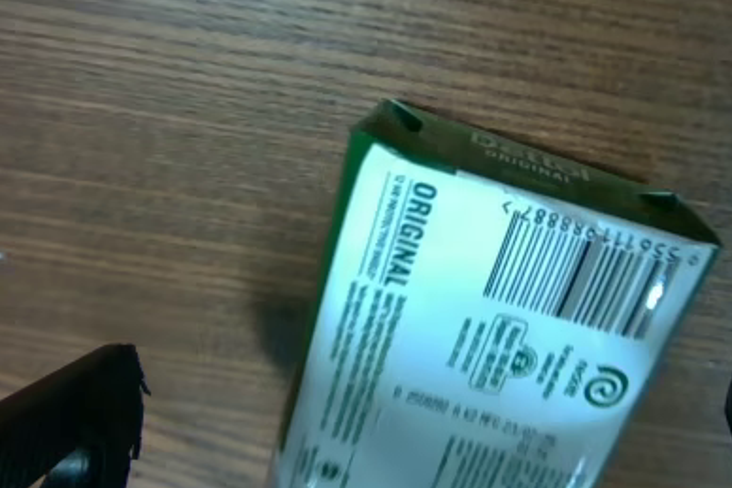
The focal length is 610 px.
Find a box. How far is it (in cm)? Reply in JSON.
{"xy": [495, 311], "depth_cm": 9.2}
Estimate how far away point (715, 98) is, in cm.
10.6
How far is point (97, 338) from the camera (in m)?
0.134
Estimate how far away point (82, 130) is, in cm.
11.9
